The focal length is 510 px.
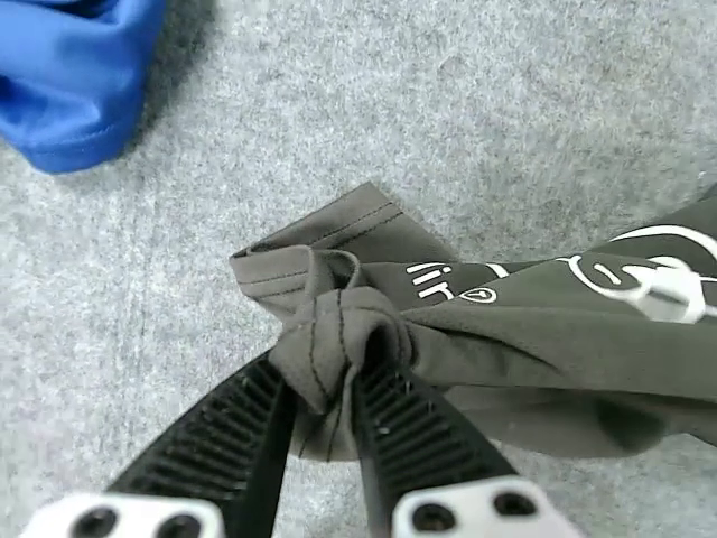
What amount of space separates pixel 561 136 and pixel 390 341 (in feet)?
0.526

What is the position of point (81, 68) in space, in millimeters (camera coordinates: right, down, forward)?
(-96, -71, 187)

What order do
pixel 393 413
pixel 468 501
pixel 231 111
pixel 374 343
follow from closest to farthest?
1. pixel 468 501
2. pixel 393 413
3. pixel 374 343
4. pixel 231 111

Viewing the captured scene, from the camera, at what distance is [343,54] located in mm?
228

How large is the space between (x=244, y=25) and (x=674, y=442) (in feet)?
0.906

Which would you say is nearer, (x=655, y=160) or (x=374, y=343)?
(x=374, y=343)

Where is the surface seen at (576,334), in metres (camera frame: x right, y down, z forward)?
(0.071, 0.022, 0.156)

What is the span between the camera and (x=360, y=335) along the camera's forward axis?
113 millimetres

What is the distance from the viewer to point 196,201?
0.760 ft

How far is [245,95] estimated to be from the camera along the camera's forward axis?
229 mm

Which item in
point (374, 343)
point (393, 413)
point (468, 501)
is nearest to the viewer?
point (468, 501)

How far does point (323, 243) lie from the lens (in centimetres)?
21.9

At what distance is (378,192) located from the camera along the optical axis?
22.6 cm

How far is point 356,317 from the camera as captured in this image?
11.5cm

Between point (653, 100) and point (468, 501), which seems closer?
point (468, 501)

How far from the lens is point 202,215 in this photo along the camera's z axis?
23.2 cm

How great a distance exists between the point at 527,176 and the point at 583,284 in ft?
0.262

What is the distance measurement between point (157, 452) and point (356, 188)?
6.18 inches

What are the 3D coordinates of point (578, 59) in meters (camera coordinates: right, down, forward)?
(0.105, -0.090, 0.229)

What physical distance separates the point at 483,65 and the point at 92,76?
162mm

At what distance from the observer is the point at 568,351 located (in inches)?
6.13

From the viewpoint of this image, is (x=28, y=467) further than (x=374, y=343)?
Yes

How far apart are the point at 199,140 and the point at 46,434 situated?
155mm
